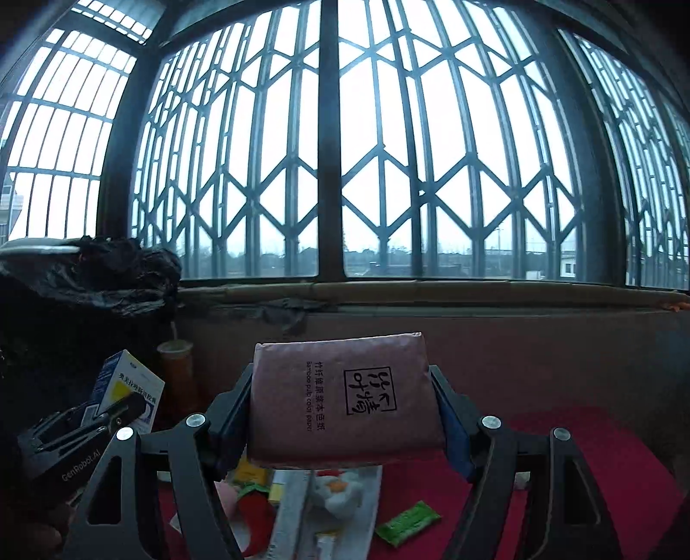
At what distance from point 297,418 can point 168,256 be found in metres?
0.674

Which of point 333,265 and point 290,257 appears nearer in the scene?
point 333,265

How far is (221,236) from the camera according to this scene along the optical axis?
808 mm

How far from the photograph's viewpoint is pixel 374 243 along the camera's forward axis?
721mm

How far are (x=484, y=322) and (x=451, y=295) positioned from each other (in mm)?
88

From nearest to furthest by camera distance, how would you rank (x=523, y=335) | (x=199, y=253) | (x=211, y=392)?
(x=523, y=335), (x=211, y=392), (x=199, y=253)

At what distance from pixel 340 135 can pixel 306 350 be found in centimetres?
65.7

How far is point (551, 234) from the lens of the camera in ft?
2.011

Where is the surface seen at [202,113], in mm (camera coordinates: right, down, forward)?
(-552, -736, 757)

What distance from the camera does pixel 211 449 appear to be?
0.212 feet

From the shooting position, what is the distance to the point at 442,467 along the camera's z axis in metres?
0.383

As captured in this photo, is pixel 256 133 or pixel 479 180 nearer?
pixel 479 180

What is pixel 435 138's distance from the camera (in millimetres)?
636

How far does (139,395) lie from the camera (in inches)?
6.06

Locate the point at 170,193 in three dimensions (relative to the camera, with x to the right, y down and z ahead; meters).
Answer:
(-0.673, -0.412, 0.830)

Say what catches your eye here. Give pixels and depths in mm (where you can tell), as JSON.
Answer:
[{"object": "green sachet", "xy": [408, 524]}, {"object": "red cloth", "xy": [604, 465]}, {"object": "brown tissue pack", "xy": [345, 399], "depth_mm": 88}]

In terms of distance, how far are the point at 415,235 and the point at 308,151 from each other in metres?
0.413

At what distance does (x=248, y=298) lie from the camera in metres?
0.577
